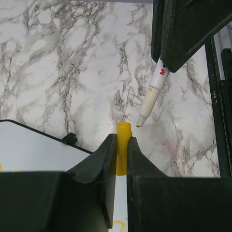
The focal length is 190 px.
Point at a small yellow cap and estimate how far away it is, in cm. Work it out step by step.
Location: (124, 136)
Edge pixels: (124, 175), (124, 122)
Apparent span = 175 - 122 = 53 px
Actual span ≈ 4.2 cm
Depth = focal length × actual span / apparent span = 190 × 4.2 / 53 = 15.1 cm
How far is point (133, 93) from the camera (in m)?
0.43
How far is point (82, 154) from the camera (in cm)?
34.0
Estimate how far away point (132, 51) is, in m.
0.47
